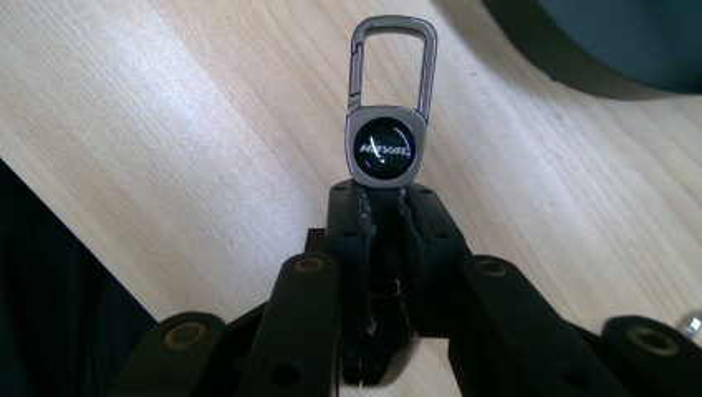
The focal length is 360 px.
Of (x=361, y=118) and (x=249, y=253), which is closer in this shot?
(x=361, y=118)

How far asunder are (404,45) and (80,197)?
151mm

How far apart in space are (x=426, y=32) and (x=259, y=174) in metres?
0.088

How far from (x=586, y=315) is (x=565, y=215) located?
0.164 feet

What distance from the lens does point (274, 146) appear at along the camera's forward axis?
5.94 inches

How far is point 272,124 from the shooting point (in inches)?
5.88

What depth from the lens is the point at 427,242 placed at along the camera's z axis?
75mm

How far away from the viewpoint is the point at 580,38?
14.3 cm

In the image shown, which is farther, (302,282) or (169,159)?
(169,159)

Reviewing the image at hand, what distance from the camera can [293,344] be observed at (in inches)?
2.06

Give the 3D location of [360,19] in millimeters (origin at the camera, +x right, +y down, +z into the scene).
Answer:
(4, -71, 142)

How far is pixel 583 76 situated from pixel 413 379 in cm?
14.8

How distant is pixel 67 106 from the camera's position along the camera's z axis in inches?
5.80

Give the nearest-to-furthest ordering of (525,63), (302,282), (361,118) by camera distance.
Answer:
(302,282) → (361,118) → (525,63)

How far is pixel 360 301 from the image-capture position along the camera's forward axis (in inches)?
3.04

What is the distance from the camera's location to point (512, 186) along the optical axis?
0.155 meters

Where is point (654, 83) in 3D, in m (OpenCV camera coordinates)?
(0.124, -0.047, 0.145)
